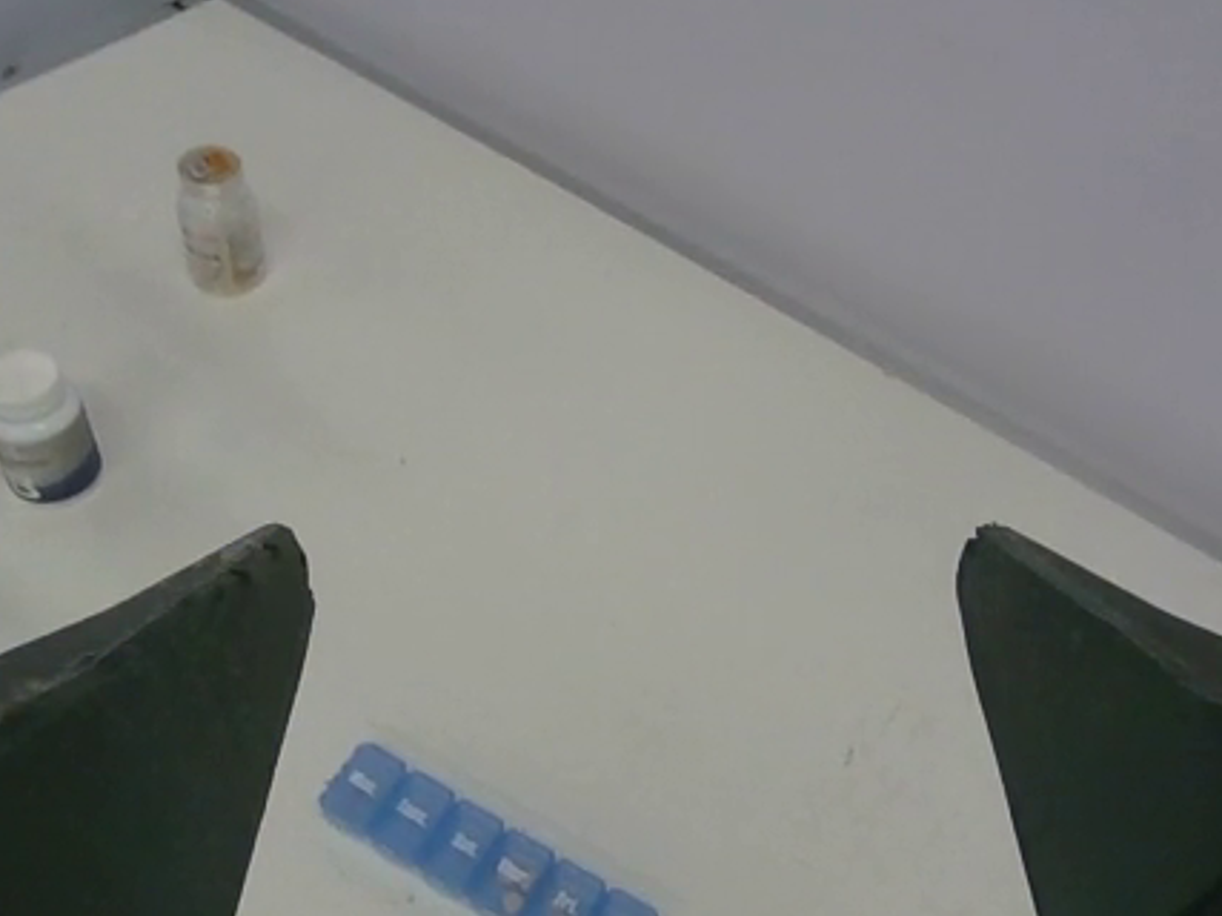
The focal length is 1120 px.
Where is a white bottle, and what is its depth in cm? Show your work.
Location: (35, 422)
Endpoints: (11, 352), (62, 495)
Apparent span = √((62 − 11)² + (495 − 352)²) = 152 px
Physical span ≈ 8.4 cm
Depth = focal length × physical span ÷ apparent span = 1120 × 8.4 ÷ 152 = 61.9 cm
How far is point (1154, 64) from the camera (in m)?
0.63
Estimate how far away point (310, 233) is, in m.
0.82
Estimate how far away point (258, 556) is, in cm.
13.5
